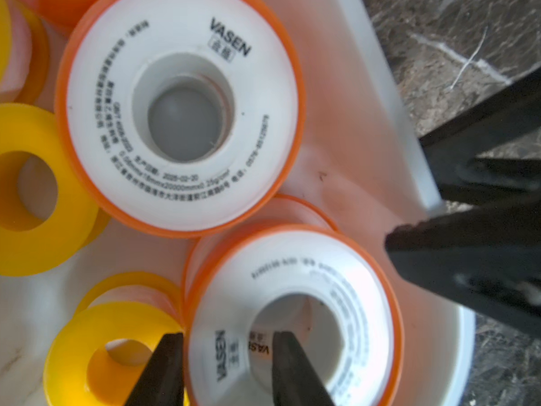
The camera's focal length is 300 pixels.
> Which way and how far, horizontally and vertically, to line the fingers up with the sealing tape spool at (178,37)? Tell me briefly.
About 0.014m left and 0.082m up.
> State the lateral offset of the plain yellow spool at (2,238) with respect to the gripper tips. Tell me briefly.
0.081m left, more or less.
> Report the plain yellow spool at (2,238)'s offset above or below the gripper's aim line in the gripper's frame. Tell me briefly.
Should be 0.020m up.
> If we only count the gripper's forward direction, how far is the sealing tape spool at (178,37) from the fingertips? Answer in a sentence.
That'd be 0.033m.
